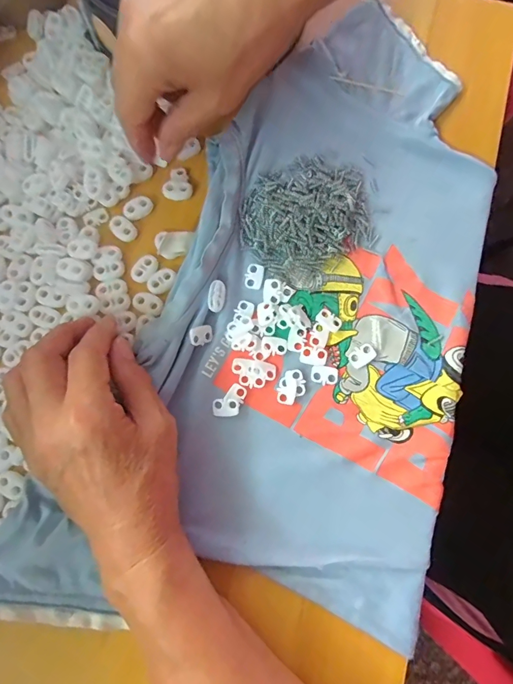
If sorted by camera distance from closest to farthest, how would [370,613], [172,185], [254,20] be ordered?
[254,20] → [370,613] → [172,185]

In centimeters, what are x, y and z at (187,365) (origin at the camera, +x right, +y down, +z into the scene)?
(-4.8, 1.6, 27.4)

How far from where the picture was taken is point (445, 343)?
0.28m

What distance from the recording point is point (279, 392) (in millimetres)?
276

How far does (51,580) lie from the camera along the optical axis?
0.825 feet

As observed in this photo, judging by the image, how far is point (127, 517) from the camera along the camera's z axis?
8.53 inches

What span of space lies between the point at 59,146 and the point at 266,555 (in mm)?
323

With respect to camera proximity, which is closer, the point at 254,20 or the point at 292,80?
the point at 254,20

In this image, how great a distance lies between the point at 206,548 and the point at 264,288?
17.9cm

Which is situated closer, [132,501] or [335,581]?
[132,501]

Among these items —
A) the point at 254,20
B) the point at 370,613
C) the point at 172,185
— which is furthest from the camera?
the point at 172,185

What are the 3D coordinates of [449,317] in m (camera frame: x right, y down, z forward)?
(0.141, -0.018, 0.286)

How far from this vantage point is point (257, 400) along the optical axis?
27.6 centimetres

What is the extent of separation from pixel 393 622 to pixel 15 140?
1.421 ft

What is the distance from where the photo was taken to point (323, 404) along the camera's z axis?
276 mm

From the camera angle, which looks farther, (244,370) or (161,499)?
(244,370)

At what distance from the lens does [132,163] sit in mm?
299

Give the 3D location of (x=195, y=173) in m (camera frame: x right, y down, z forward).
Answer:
(-0.048, -0.133, 0.309)

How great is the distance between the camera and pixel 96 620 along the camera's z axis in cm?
24.5

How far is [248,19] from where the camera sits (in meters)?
0.20

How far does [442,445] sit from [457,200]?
0.18 meters

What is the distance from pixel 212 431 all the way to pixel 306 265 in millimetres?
138

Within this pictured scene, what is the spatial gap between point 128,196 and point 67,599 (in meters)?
0.28
